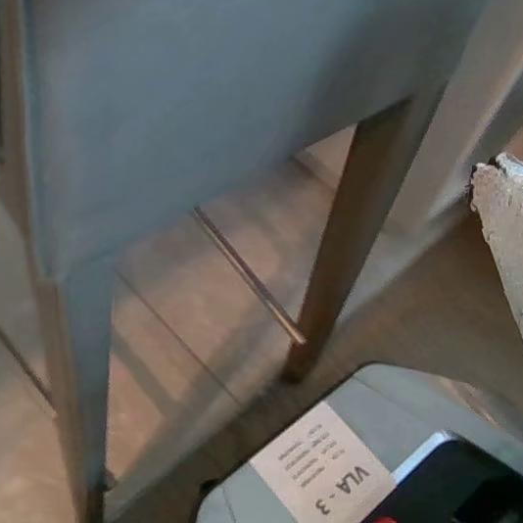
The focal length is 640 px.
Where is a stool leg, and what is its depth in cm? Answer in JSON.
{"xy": [366, 188], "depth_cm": 57.6}
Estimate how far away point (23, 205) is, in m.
0.294
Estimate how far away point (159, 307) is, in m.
0.964
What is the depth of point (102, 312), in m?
0.375
